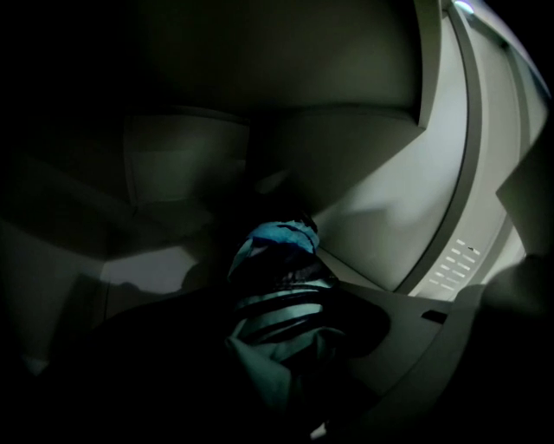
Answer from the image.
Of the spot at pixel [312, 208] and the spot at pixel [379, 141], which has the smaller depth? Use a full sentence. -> Comparing the spot at pixel [312, 208] and the spot at pixel [379, 141], the smaller distance from the camera belongs to the spot at pixel [379, 141].
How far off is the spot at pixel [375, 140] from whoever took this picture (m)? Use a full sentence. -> The range from the camera to the spot at pixel [375, 140] is 0.113 m.
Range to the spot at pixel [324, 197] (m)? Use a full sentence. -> Looking through the camera, the spot at pixel [324, 197] is about 0.179 m away.
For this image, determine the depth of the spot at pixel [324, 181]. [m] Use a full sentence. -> The spot at pixel [324, 181] has a depth from the camera of 0.175 m.
